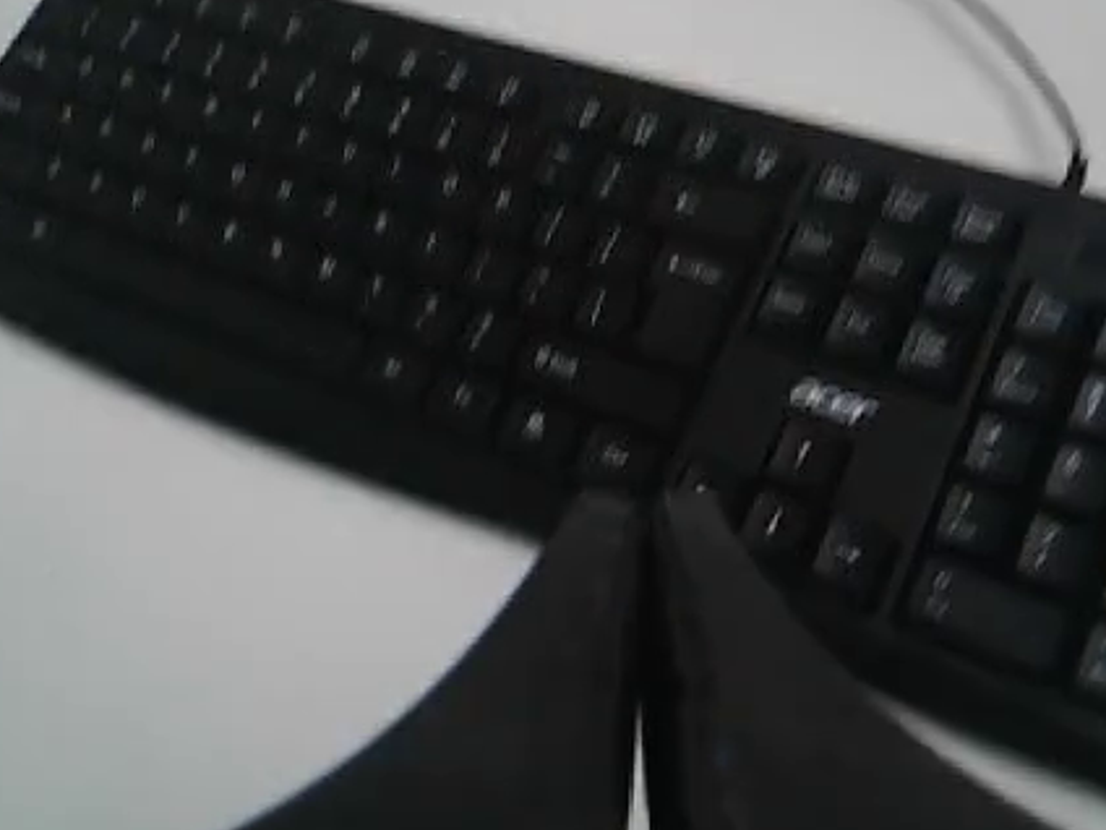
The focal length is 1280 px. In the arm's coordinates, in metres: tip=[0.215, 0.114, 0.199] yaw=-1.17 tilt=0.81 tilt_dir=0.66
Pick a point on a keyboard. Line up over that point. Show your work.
Keyboard: pixel (1026, 431)
Where the gripper would land: (846, 792)
Gap right in the picture ≈ 0.050 m
Gap up in the picture ≈ 0.079 m
Picture right, in the arm's axes = (cos(yaw), sin(yaw)) = (cos(-1.17), sin(-1.17)) = (0.390, -0.921)
Picture up, in the arm's axes = (-sin(yaw), cos(yaw)) = (0.921, 0.390)
Move = gap right × picture right + gap up × picture up = 0.050 × (0.390, -0.921) + 0.079 × (0.921, 0.390) = (0.092, -0.015) m
Goal = tip + move = (0.215, 0.114) + (0.092, -0.015) = (0.307, 0.099) m
Distance to move = √(0.092² + (-0.015)²) = 0.093 m
Lined up to begin with (within 0.02 m)? 0.093 ≥ 0.02, so no
